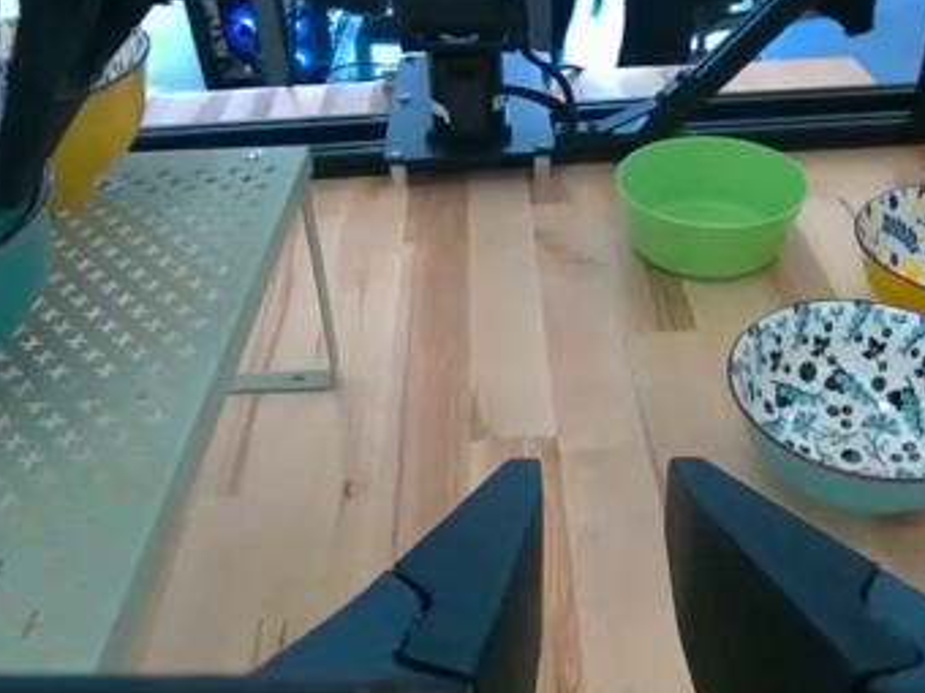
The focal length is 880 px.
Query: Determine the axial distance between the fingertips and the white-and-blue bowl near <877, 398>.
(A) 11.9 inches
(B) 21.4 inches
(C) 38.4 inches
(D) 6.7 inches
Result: A
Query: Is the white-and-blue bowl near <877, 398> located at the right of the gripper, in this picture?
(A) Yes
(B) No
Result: A
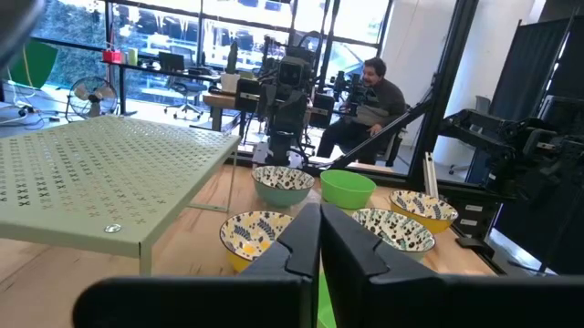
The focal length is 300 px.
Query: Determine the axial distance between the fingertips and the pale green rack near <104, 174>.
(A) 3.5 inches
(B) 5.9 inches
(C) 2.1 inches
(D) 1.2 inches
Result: B
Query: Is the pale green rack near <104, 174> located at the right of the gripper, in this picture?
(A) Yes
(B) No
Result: B
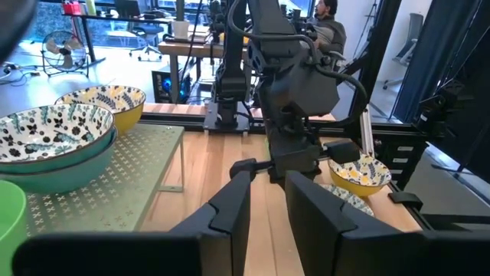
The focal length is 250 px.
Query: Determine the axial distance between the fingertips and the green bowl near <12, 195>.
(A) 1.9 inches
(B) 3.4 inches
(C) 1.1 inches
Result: B
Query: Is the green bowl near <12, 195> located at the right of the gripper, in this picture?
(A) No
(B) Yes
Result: A
